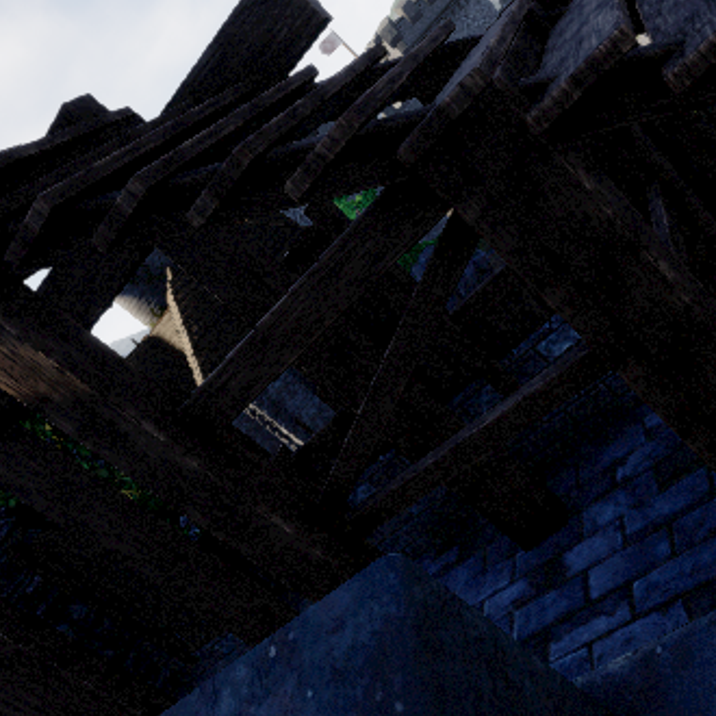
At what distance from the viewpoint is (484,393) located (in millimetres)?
5235

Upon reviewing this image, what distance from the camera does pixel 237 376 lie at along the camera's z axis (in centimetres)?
299

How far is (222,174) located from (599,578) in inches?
127

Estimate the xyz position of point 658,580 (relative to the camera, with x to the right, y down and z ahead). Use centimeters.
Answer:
(170, 126, 363)

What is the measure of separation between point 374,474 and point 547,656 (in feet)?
7.44

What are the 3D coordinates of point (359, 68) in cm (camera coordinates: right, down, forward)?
(3, -128, 328)

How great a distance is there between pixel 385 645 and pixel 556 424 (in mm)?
3962

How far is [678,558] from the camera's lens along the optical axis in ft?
11.9

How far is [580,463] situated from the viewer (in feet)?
16.8

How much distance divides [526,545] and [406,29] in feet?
222

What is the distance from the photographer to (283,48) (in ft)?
13.5

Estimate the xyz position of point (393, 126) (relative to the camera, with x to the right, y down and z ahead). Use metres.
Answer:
(0.13, -0.70, 2.22)

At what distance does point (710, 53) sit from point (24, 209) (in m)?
2.52

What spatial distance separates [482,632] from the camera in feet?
5.52

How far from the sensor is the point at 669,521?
3915 millimetres

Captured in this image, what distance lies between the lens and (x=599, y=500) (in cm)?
459

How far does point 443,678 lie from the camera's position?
1495mm
